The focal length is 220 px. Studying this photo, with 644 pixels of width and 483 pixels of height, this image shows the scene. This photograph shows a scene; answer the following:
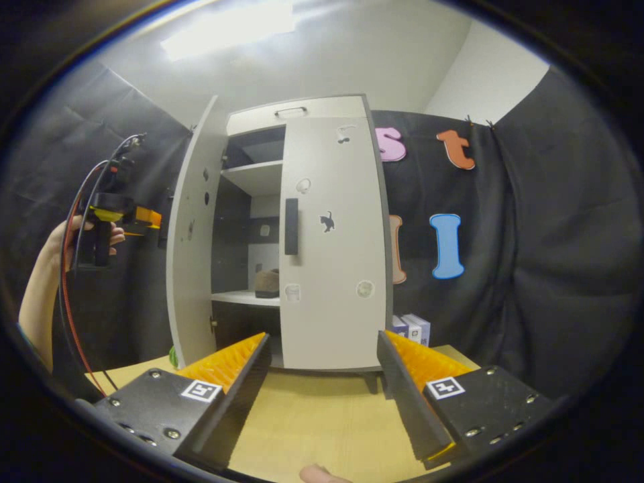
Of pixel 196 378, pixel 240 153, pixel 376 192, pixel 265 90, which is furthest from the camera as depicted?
pixel 265 90

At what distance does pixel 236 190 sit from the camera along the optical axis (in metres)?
0.74

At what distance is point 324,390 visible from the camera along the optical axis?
52.4 centimetres

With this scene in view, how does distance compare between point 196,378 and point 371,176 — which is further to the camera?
point 371,176

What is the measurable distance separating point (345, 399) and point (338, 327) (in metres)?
0.30

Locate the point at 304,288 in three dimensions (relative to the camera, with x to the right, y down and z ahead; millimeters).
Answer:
(-38, 117, 463)

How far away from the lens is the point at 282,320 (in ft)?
1.44

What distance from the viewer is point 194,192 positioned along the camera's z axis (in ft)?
1.55

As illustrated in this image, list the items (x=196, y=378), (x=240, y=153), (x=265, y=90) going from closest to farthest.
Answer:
1. (x=196, y=378)
2. (x=240, y=153)
3. (x=265, y=90)

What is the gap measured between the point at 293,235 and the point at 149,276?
885 mm

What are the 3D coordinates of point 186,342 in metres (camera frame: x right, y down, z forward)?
(-0.324, 0.271, 0.386)

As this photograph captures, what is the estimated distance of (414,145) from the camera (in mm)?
851

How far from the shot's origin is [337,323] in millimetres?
452

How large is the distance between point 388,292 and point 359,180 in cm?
31.4

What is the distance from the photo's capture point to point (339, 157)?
1.708 feet

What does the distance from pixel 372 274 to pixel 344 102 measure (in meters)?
0.65

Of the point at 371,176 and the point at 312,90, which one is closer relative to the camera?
the point at 371,176

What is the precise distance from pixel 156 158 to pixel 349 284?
1002 millimetres

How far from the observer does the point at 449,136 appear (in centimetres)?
83.3

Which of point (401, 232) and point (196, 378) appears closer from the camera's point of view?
point (196, 378)

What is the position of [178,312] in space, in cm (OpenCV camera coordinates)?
(-32.7, 18.1, 38.3)

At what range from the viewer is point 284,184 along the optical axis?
1.630 ft

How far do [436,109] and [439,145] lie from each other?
4.151 feet
